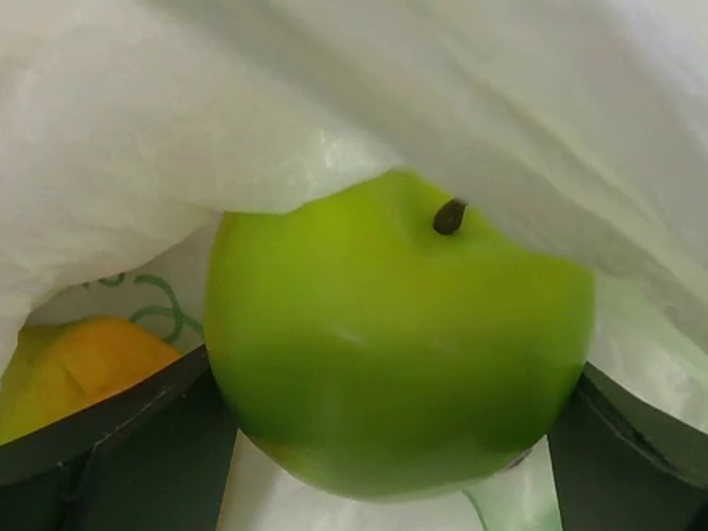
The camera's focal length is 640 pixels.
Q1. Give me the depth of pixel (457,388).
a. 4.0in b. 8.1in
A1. a. 4.0in

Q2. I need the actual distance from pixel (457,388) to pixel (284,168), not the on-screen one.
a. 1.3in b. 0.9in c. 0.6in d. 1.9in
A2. d. 1.9in

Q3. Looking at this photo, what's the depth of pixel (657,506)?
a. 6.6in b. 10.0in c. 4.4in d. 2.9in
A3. d. 2.9in

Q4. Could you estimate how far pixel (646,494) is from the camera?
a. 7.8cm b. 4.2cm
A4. a. 7.8cm

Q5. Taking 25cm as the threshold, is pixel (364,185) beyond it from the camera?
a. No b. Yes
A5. a. No

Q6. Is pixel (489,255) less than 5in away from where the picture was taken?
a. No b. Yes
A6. b. Yes

